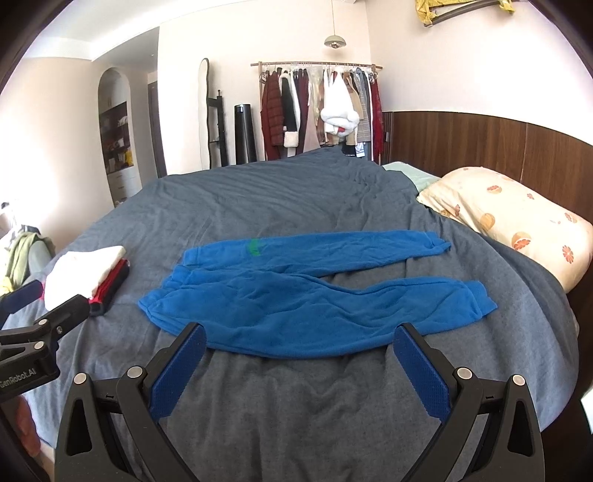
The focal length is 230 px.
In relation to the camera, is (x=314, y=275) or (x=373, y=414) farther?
(x=314, y=275)

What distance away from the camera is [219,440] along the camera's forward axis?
0.610 ft

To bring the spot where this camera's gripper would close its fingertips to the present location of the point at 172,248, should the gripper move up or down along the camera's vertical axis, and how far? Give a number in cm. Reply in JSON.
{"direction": "up", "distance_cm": 5.6}

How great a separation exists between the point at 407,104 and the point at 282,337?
1746 mm

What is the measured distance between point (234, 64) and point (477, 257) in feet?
7.632

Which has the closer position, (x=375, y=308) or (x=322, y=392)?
(x=322, y=392)

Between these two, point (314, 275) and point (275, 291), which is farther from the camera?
point (314, 275)

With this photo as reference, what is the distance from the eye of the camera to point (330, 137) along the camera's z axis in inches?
65.08

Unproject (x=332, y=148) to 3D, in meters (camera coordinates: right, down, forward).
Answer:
(0.265, -0.855, 1.681)

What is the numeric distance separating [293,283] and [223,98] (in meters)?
2.133

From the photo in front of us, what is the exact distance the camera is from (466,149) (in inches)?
32.85

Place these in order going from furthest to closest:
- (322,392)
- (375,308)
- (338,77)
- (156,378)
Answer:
(338,77) > (375,308) > (322,392) > (156,378)

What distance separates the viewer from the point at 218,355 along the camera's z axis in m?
0.304

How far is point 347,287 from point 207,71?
215.9cm

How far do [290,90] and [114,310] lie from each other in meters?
1.764

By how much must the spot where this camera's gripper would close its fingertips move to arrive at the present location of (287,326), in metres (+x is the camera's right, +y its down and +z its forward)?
(-0.019, 0.075, 0.212)

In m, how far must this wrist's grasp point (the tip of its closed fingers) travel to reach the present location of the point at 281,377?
0.191

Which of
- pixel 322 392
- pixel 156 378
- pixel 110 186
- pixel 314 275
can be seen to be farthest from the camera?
pixel 110 186

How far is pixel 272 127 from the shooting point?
62.37 inches

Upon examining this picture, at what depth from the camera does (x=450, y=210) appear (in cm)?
64.3

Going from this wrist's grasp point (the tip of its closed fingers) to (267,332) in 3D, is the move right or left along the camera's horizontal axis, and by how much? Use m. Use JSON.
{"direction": "left", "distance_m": 0.048}

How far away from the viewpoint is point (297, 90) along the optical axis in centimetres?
142.7

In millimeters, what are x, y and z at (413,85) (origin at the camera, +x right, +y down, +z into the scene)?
(800, -1182, 1117)

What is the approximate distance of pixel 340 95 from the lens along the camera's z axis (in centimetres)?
140.9

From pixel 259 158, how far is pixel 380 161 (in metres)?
1.112

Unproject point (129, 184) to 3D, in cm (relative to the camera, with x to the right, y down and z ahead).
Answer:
(-299.7, -123.4, 306.9)

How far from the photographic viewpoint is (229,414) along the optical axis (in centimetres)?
22.1
